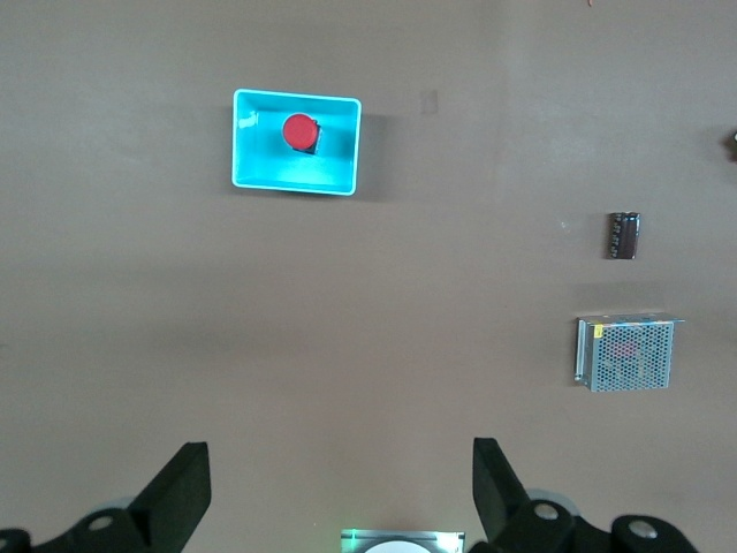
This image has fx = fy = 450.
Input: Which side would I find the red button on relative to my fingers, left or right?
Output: left
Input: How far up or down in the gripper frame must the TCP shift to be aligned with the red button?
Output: Should be 20 centimetres up.
